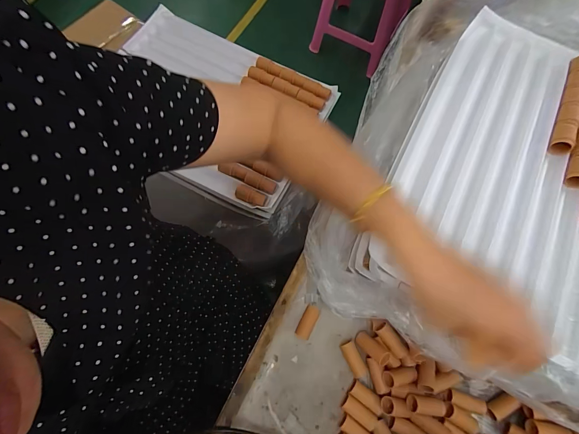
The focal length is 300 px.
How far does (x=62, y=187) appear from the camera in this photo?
6.69 inches

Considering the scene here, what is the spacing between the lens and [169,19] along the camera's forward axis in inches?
25.78

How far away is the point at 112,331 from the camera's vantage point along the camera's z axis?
223 millimetres

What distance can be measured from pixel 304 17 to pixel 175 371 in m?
1.688

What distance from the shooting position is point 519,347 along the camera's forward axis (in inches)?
8.53

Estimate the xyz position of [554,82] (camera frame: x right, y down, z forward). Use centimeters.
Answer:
(39.5, -20.1, 44.1)

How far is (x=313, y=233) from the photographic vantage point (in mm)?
426

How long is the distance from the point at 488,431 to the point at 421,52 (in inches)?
24.67

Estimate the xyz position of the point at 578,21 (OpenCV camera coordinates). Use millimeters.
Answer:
(426, -288, 435)

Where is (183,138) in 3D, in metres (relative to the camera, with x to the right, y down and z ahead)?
(-0.084, -0.062, 0.235)

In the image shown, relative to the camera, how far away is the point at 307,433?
0.388 m

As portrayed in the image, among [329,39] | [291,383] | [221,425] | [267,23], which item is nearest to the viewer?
[221,425]

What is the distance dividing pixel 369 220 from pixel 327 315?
0.734 feet

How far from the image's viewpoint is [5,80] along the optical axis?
14.2 centimetres

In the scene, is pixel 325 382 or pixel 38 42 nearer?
pixel 38 42

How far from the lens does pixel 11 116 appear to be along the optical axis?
14.7cm

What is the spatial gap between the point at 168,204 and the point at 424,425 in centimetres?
63.2

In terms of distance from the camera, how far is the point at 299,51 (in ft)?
5.068

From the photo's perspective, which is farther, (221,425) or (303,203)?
(303,203)

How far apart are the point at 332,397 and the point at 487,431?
0.702 feet

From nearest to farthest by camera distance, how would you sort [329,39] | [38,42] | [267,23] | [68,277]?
[38,42]
[68,277]
[329,39]
[267,23]

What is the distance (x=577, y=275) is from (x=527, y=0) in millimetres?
416

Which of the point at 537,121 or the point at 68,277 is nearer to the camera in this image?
the point at 68,277
